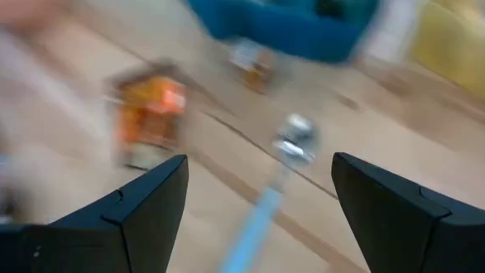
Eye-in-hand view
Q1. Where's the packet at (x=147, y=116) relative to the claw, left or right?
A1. Left

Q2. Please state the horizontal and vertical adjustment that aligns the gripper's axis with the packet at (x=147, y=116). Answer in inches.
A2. Left: 3.9 in, then down: 1.2 in

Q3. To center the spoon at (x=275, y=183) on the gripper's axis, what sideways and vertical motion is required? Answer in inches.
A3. Right: 0.7 in, then down: 3.0 in

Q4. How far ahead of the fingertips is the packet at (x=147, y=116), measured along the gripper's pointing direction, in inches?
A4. 5.7 in

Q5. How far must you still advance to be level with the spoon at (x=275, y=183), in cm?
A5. 10.4 cm

